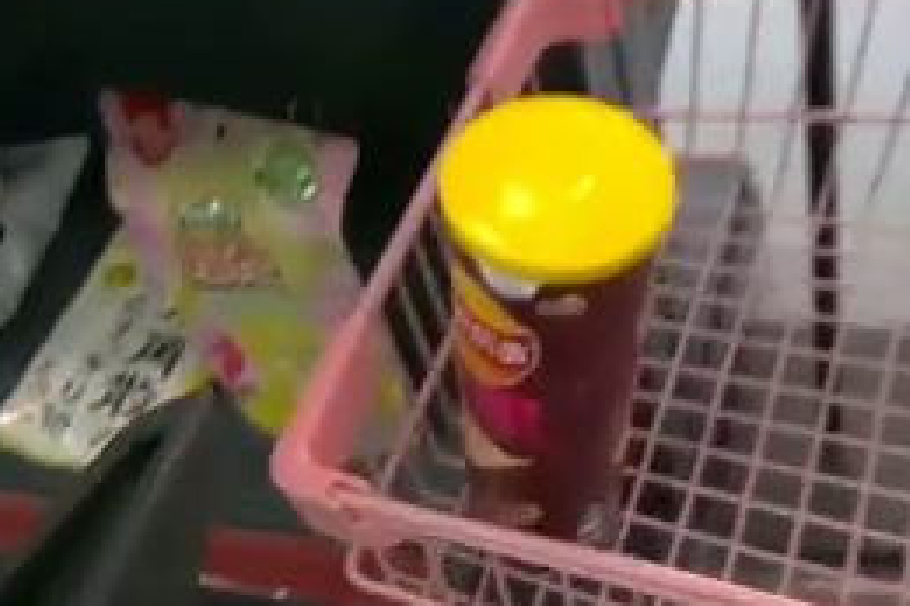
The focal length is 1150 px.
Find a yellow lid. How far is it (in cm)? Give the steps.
Pixel: (558, 183)
Opposite edges: (439, 189), (673, 189)
Span in the image = 673 - 439 = 234 px
Real span ~ 6.7 cm
Distance = focal length * real span / span in the image = 1150 * 6.7 / 234 = 32.9 cm
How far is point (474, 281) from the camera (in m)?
0.337
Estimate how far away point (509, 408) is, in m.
0.386
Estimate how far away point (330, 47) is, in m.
0.726
